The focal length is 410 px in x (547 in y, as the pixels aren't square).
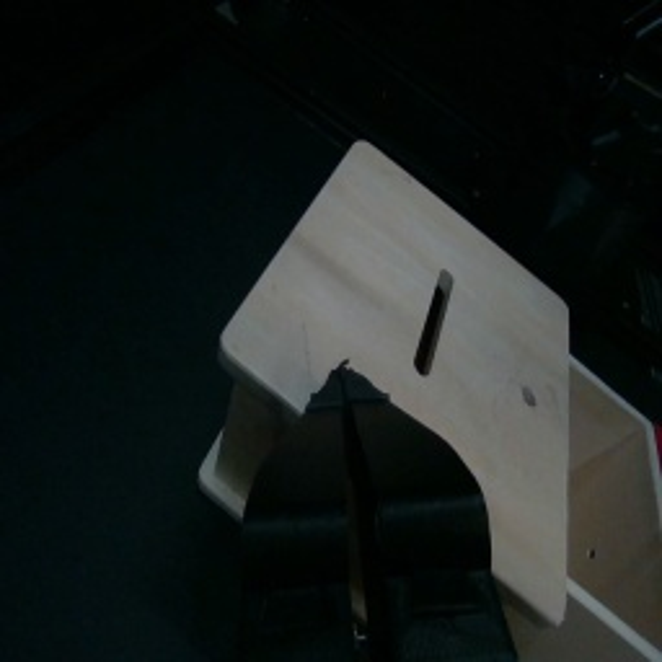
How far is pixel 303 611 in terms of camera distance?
2.79 inches

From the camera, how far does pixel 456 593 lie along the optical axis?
0.073m
